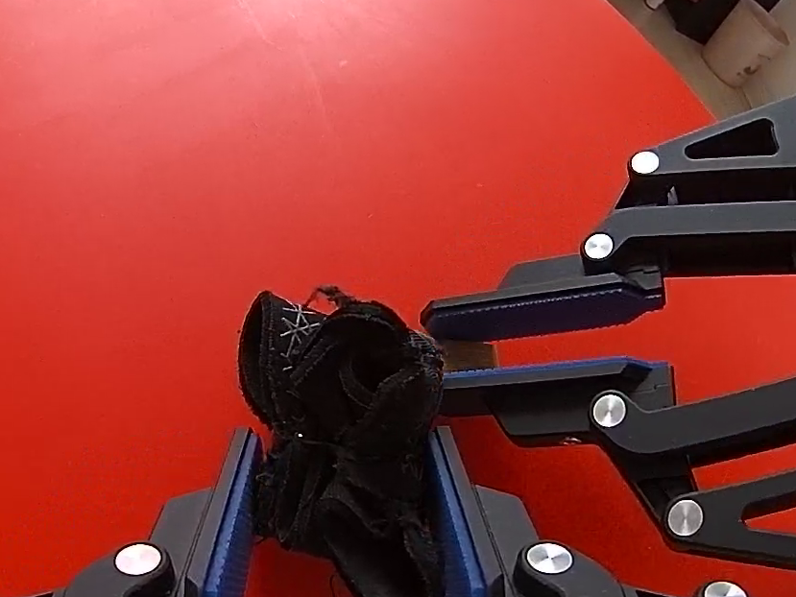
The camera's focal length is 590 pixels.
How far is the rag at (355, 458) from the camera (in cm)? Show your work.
Actual span ≈ 3.0 cm
Endpoints: (265, 458), (428, 459)
Apparent span = √((428 - 265)² + (459 - 458)²) = 163 px
Depth = focal length · actual span / apparent span = 590 · 3.0 / 163 = 10.9 cm
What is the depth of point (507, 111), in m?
0.209
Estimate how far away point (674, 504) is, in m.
0.094
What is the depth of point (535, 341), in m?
0.167
